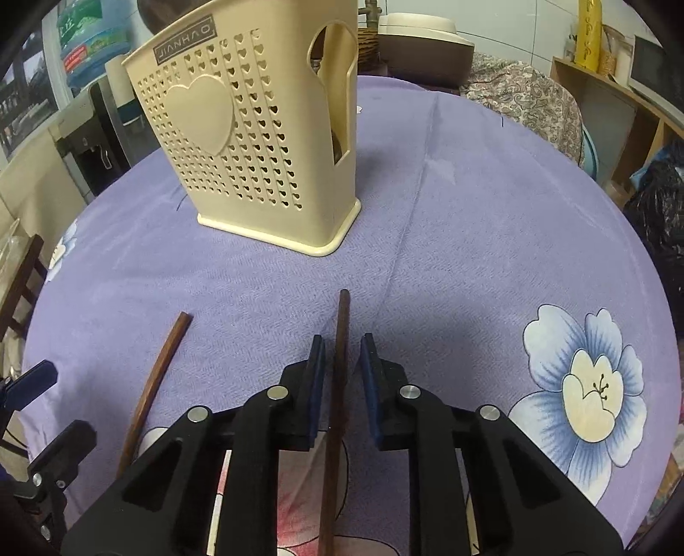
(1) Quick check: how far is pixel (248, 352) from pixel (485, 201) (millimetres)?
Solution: Straight line: 207 millimetres.
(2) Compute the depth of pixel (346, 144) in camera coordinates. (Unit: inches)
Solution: About 5.3 inches.
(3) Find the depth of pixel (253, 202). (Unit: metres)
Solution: About 0.151 metres from the camera.
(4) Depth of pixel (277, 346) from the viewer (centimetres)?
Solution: It's 13.2 centimetres away.
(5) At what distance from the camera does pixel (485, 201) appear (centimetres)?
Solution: 18.9 centimetres.
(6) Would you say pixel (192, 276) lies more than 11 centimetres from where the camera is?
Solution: yes
